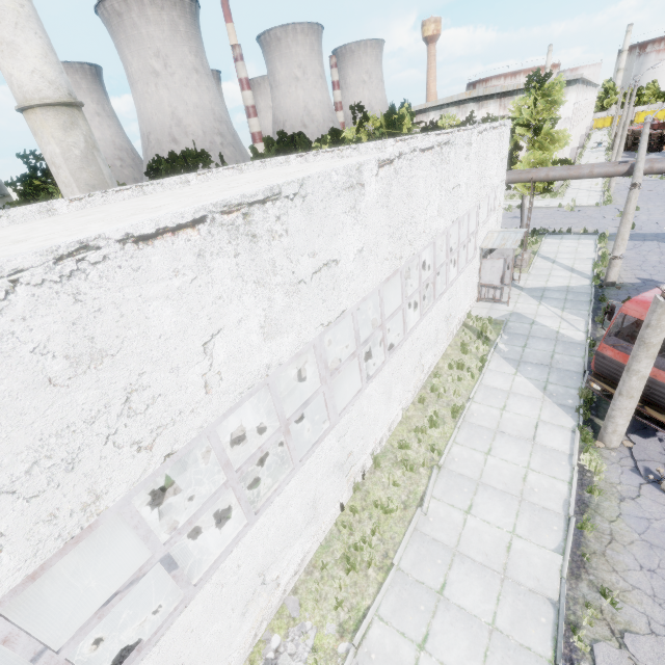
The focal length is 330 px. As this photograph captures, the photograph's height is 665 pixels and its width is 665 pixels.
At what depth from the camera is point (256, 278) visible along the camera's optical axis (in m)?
5.03

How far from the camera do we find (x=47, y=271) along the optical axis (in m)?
3.02

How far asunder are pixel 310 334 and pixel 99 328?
3530mm

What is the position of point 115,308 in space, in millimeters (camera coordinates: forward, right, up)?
(3527, -2298, 259)

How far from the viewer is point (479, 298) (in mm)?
17328

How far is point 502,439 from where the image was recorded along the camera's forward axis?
32.8ft

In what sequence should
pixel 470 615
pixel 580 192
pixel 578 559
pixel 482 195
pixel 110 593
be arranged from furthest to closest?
pixel 580 192 > pixel 482 195 > pixel 578 559 > pixel 470 615 > pixel 110 593

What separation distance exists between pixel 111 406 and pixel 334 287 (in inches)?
169

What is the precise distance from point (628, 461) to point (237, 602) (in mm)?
10026

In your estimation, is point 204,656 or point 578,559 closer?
point 204,656

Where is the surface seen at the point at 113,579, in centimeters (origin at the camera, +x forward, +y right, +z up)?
(811, -533, -602)

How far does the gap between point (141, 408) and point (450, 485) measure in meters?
8.07

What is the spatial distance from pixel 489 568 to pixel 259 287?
25.1 feet

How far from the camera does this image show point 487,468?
30.3 feet

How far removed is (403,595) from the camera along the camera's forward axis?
7.01 m

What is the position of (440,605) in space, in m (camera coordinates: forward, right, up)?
(6.78, 2.19, -5.56)

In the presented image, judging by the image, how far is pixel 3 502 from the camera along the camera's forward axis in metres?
3.05

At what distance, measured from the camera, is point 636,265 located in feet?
60.2

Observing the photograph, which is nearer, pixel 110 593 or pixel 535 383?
pixel 110 593

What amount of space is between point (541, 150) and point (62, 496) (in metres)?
27.1

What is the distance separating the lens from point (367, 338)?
333 inches

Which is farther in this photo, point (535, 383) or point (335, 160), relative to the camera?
point (335, 160)

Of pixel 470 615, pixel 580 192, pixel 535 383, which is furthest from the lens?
pixel 580 192
